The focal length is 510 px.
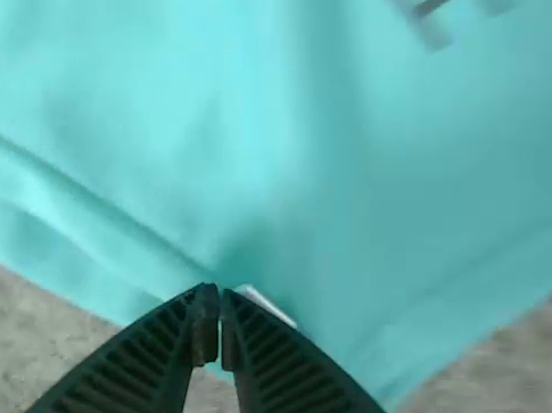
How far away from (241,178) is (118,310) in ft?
0.19

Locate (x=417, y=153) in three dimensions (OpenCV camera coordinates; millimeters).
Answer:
(34, -13, 126)

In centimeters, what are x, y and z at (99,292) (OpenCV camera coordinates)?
(-5.1, 2.5, 14.6)

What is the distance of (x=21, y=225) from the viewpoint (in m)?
0.14

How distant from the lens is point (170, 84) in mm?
120

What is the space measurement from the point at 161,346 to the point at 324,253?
0.174 feet

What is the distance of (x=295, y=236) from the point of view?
0.14m

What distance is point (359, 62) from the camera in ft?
0.38

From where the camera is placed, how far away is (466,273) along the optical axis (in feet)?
0.46

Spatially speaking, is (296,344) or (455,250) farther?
(455,250)

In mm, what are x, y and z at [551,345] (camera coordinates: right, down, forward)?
(79, 40, 150)

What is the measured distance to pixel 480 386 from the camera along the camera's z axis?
158mm

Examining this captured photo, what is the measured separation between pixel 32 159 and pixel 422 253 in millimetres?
104

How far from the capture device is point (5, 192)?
0.13 meters

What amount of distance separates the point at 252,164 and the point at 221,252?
1.07 inches

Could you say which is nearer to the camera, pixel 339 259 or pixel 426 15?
pixel 426 15

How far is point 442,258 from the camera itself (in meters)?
0.14

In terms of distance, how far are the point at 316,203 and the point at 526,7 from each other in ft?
0.20

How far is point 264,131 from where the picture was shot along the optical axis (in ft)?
0.41
